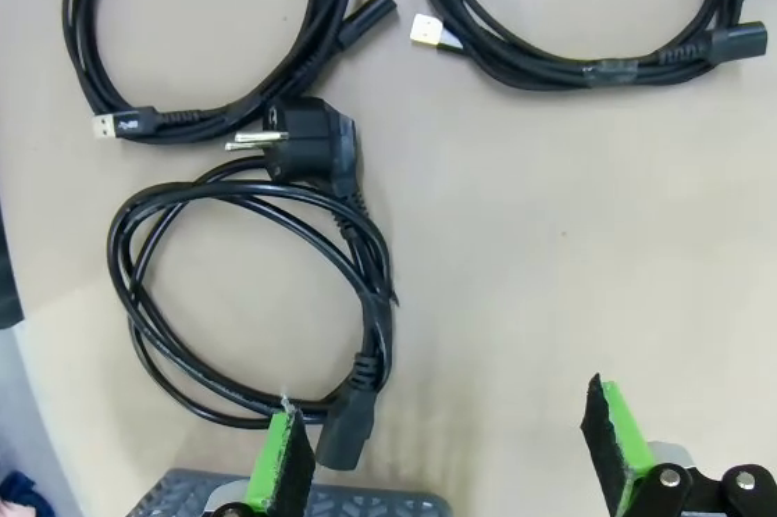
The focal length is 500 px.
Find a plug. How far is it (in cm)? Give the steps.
Pixel: (306, 138)
Endpoints: (289, 182), (313, 98)
Size in the image = sqrt((313 - 289)^2 + (182 - 98)^2) = 87 px
Actual size: about 3.7 cm
Distance = focal length * actual size / size in the image = 500 * 3.7 / 87 = 21.3 cm
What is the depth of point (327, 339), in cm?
26.5
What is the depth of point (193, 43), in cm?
22.1
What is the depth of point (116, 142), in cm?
24.5
